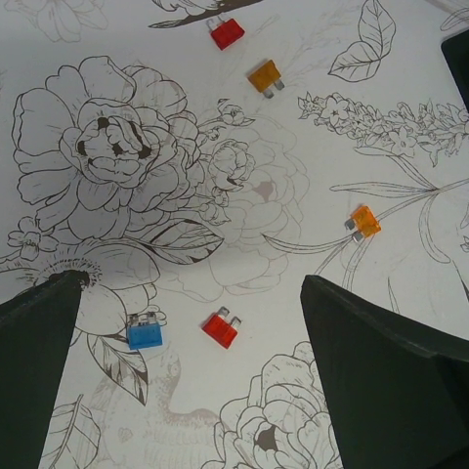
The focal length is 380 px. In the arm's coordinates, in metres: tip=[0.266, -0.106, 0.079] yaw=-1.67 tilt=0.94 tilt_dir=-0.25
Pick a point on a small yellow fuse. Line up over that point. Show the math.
Small yellow fuse: pixel (266, 75)
Going straight down, the gripper lands at: (157, 272)
Error right in the image ≈ 0.067 m
Error up in the image ≈ 0.123 m
Image right, in the arm's axes = (cos(yaw), sin(yaw)) = (cos(-1.67), sin(-1.67)) = (-0.099, -0.995)
Image up, in the arm's axes = (-sin(yaw), cos(yaw)) = (0.995, -0.099)
Move = error right × image right + error up × image up = 0.067 × (-0.099, -0.995) + 0.123 × (0.995, -0.099) = (0.116, -0.079) m
Goal = tip + move = (0.266, -0.106) + (0.116, -0.079) = (0.382, -0.185) m
Distance to move = √(0.116² + (-0.079)²) = 0.140 m
Lined up before moving (within 0.02 m)? 0.140 ≥ 0.02, so no
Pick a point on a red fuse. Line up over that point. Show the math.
Red fuse: pixel (223, 331)
Going straight down, the gripper lands at: (157, 272)
Error right in the image ≈ 0.040 m
Error up in the image ≈ -0.035 m
Image right, in the arm's axes = (cos(yaw), sin(yaw)) = (cos(-1.67), sin(-1.67)) = (-0.099, -0.995)
Image up, in the arm's axes = (-sin(yaw), cos(yaw)) = (0.995, -0.099)
Move = error right × image right + error up × image up = 0.040 × (-0.099, -0.995) + (-0.035) × (0.995, -0.099) = (-0.039, -0.036) m
Goal = tip + move = (0.266, -0.106) + (-0.039, -0.036) = (0.227, -0.142) m
Distance to move = √((-0.039)² + (-0.036)²) = 0.053 m
Lined up before moving (within 0.02 m)? 0.053 ≥ 0.02, so no
